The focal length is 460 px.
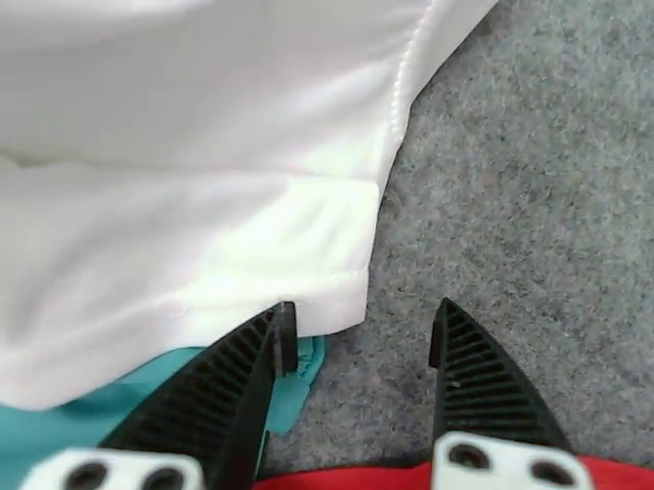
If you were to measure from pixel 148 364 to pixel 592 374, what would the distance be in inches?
5.88

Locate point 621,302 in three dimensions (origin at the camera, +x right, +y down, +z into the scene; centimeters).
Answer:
(10.9, 2.2, 16.6)

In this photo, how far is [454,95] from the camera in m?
0.155

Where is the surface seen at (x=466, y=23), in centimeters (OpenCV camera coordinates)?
(4.3, -6.2, 13.3)

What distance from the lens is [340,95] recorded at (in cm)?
12.0

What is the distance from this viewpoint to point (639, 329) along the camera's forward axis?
6.60 inches

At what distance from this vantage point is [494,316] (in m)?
0.160

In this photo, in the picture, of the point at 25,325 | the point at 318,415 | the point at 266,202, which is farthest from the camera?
the point at 318,415

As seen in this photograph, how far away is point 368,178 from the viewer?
129mm

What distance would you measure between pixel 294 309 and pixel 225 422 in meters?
0.040

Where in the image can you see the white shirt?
[205,153]

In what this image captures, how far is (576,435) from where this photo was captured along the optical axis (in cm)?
16.6

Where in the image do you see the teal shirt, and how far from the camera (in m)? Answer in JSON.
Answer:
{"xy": [61, 429], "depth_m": 0.118}

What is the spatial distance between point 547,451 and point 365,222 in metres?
0.068

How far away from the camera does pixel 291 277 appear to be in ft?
0.406

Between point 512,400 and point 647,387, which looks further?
point 647,387

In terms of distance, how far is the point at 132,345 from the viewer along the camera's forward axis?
0.368 ft

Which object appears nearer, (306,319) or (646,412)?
(306,319)

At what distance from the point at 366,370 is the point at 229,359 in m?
0.064
